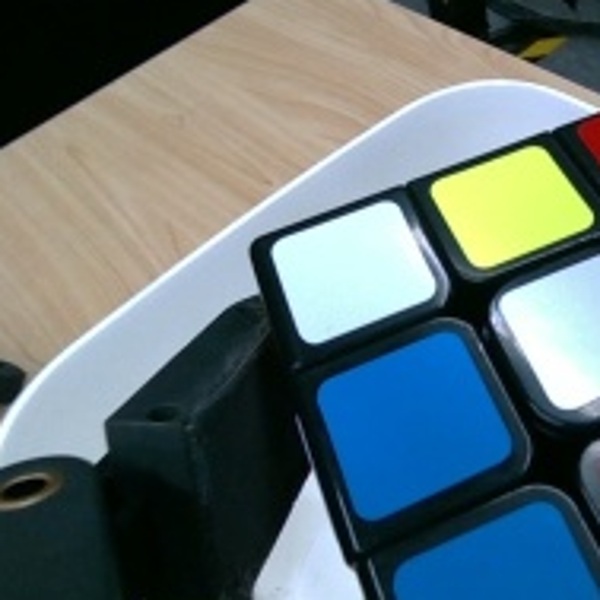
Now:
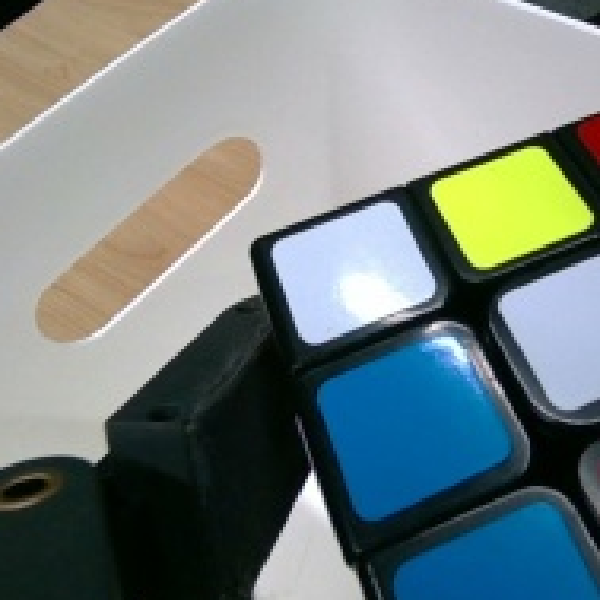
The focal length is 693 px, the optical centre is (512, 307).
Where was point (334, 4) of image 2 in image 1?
[503, 124]
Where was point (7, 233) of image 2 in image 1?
[200, 315]
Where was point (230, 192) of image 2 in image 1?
hidden
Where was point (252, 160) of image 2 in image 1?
hidden
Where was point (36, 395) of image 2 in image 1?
hidden
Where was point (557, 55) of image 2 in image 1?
out of view
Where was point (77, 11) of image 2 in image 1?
[196, 64]
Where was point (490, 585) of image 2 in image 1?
moved
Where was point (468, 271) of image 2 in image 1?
moved
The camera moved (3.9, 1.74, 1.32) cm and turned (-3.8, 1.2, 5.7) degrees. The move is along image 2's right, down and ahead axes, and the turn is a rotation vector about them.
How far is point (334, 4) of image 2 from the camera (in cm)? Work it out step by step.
In image 1: (503, 124)
Lens distortion: small
Without the rotation = (503, 124) rotated by (3.8, -1.2, -5.7) degrees = (467, 76)
Disparity in x = 467 - 334 = 133 px
Pixels from centre = 467 - 512 = -45 px
Depth = (focal length * move right - pixels from centre * move ahead) / disparity = (693 * 3.9 - (-45) * 1.32) / 133 = (2702.7 - (-59.4)) / 133 = 2762.1 / 133 = 20.8 cm
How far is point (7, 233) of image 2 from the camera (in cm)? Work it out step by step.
In image 1: (200, 315)
Lens distortion: small
Without the rotation = (200, 315) rotated by (3.8, -1.2, -5.7) degrees = (182, 301)
Disparity in x = 182 - 7 = 175 px
Pixels from centre = 182 - 512 = -330 px
Depth = (focal length * move right - pixels from centre * move ahead) / disparity = (693 * 3.9 - (-330) * 1.32) / 175 = (2702.7 - (-435.6)) / 175 = 3138.3 / 175 = 17.9 cm
